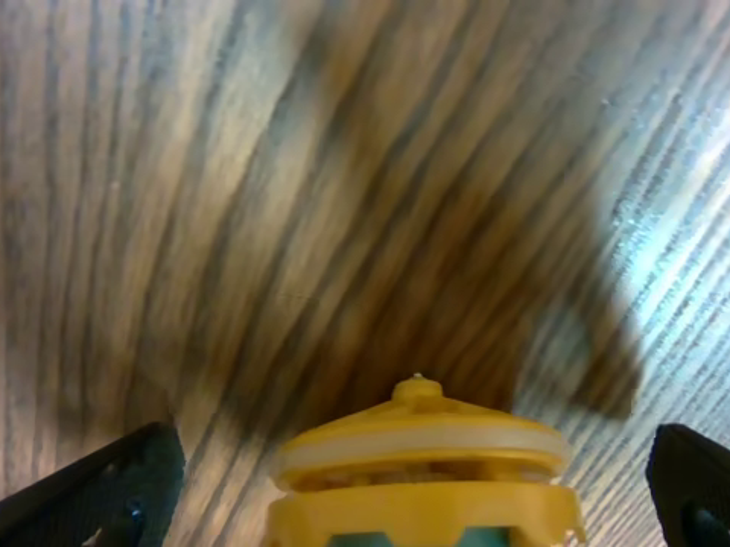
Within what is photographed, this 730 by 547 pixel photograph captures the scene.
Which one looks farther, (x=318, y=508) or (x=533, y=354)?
(x=533, y=354)

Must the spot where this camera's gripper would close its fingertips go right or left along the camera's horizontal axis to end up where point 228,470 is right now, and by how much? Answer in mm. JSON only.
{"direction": "left", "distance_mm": 37}

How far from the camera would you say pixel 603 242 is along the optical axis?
0.082 metres

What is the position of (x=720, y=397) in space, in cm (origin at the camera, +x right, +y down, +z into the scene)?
(7.5, 2.6, 9.7)

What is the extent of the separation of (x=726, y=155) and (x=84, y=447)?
0.133 meters

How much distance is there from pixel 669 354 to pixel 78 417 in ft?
0.388

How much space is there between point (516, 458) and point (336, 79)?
0.059 meters

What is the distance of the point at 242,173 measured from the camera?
79 mm

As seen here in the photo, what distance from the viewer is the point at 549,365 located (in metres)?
0.094

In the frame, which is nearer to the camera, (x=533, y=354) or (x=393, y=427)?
(x=393, y=427)

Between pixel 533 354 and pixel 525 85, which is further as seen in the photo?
pixel 533 354

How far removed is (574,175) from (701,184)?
0.072 ft

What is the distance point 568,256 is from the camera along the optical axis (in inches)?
3.27

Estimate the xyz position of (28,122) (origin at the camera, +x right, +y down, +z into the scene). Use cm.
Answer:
(-4.9, -2.2, 7.7)

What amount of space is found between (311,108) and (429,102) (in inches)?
0.69

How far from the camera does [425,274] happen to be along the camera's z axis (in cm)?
8.6

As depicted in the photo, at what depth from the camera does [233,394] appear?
0.326ft

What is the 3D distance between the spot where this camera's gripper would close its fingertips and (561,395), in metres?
0.033

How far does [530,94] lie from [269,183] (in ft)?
0.138

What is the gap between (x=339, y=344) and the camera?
9.3cm

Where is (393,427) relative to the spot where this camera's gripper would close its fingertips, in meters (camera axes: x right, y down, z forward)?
(-0.004, -0.013, -0.027)

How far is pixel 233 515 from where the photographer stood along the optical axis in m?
0.116

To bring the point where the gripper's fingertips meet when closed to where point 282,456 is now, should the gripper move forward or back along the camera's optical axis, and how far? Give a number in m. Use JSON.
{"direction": "back", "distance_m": 0.017}

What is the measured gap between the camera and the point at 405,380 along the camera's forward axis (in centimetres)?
9.6

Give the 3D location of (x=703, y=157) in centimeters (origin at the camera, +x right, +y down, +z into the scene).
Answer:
(5.4, -1.9, 7.4)
